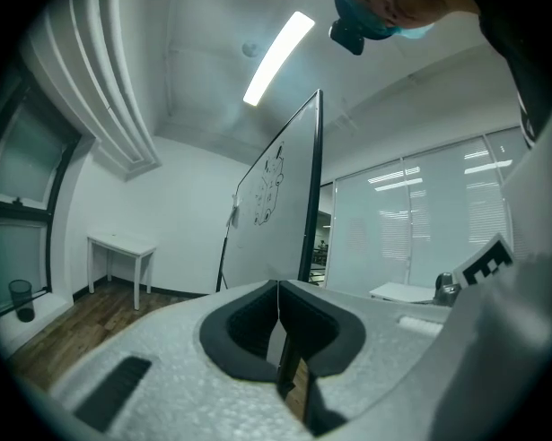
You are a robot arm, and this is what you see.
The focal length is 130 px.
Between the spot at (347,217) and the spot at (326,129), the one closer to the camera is the spot at (347,217).
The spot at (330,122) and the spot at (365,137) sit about 2.5 feet from each other.
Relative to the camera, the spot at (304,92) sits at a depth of 5.4 feet.
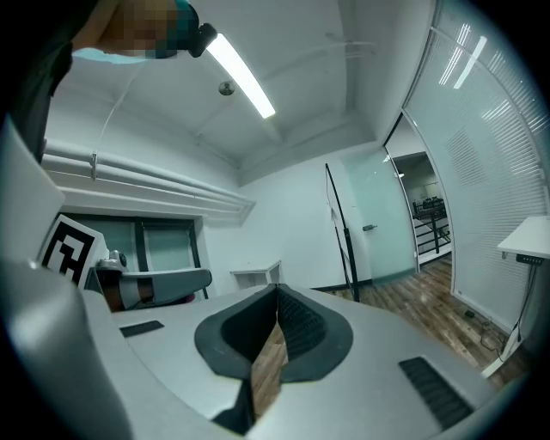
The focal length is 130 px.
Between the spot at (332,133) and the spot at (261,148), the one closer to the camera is the spot at (332,133).
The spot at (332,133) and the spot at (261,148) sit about 5.4 feet from each other.
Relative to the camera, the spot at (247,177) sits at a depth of 10.0 feet.
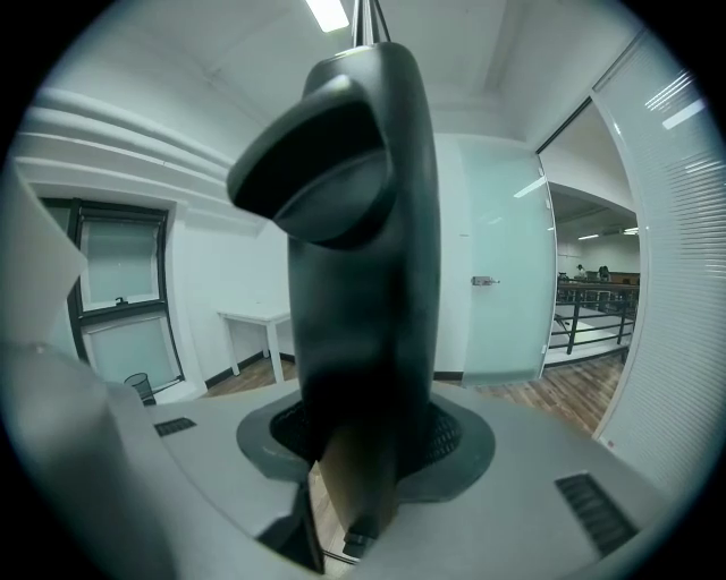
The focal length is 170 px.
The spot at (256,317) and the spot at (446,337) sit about 5.5 feet from each other.
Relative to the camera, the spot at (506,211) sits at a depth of 4.0 feet.
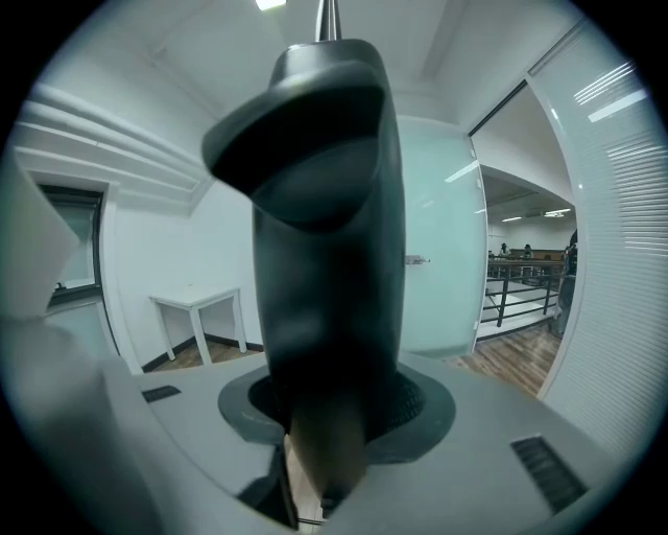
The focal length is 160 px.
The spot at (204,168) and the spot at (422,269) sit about 7.9 feet from each other.
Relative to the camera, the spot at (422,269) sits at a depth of 4.2 feet.
